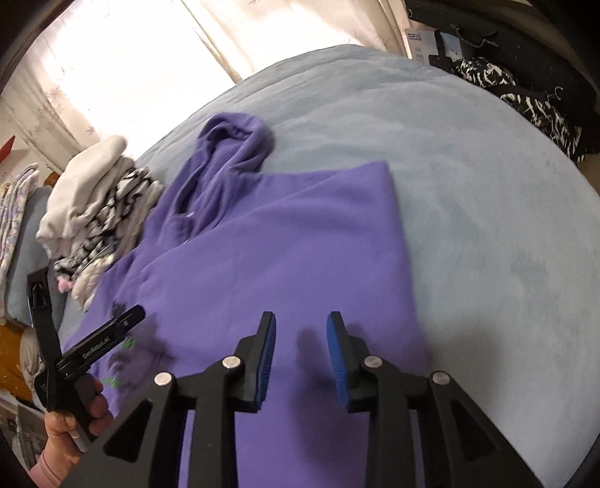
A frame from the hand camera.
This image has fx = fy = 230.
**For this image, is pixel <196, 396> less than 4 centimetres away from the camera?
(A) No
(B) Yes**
(A)

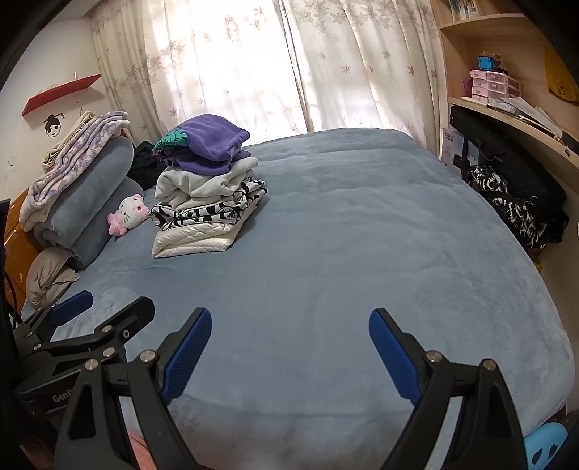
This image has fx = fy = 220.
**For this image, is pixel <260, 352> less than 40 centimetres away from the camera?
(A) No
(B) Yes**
(B)

